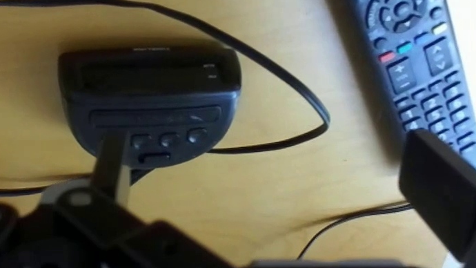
5.8 inches of clearance, enough for the black alarm clock?
Answer:
Yes
